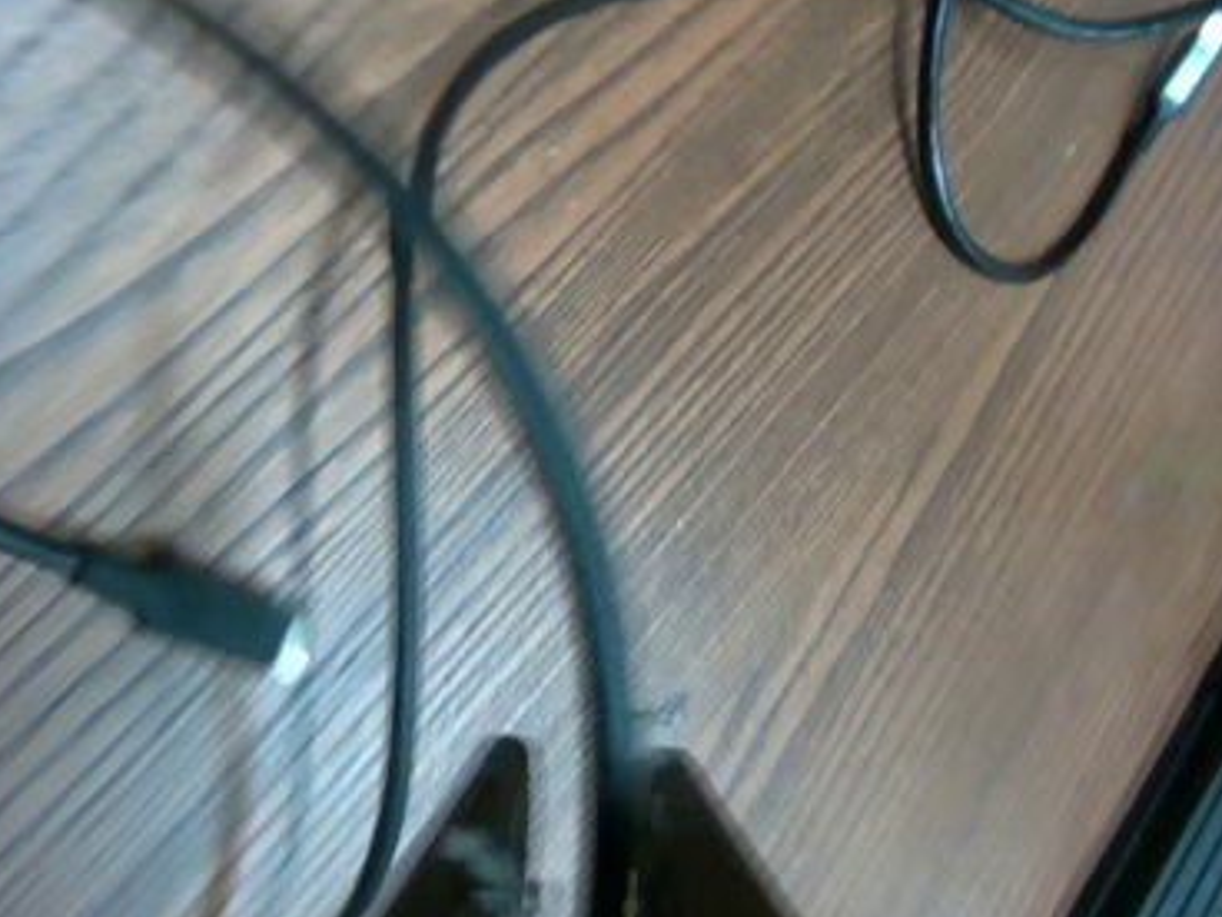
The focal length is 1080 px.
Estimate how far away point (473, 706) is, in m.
0.21
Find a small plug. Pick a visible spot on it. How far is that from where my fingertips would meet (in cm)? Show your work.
Where the fingertips would meet: at (591, 793), depth ≈ 9.5 cm
Small plug: at (180, 603), depth ≈ 17.0 cm
Forward = object depth - fingertip depth = 17.0 - 9.5 = 7.5 cm
Right of the fingertips ≈ -6.5 cm
Down from the fingertips ≈ -0.4 cm
Total distance = √(forward² + right² + down²) = √(7.5² + (-6.5)² + (-0.4)²) = 9.9 cm
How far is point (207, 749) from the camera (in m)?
0.18
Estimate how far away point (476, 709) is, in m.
0.21
